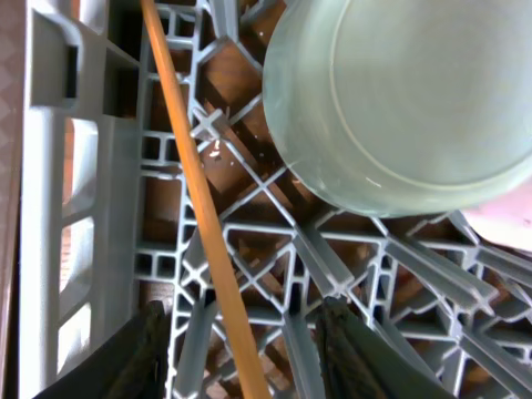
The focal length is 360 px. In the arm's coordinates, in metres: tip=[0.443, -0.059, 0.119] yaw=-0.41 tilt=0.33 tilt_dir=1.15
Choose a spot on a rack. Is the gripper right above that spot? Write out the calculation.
Rack: pixel (62, 222)
Going straight down, the gripper lands at: (235, 234)
Error right in the image ~ -0.063 m
Error up in the image ~ 0.022 m
Image right, in the arm's axes = (cos(yaw), sin(yaw)) = (cos(-0.41), sin(-0.41)) = (0.917, -0.399)
Image up, in the arm's axes = (-sin(yaw), cos(yaw)) = (0.399, 0.917)
Move = error right * image right + error up * image up = -0.063 * (0.917, -0.399) + 0.022 * (0.399, 0.917) = (-0.049, 0.045) m
Target = tip + move = (0.443, -0.059) + (-0.049, 0.045) = (0.394, -0.014) m
Length of the move = sqrt((-0.049)**2 + 0.045**2) = 0.067 m
Lined up (within 0.02 m)? 0.067 >= 0.02, so no
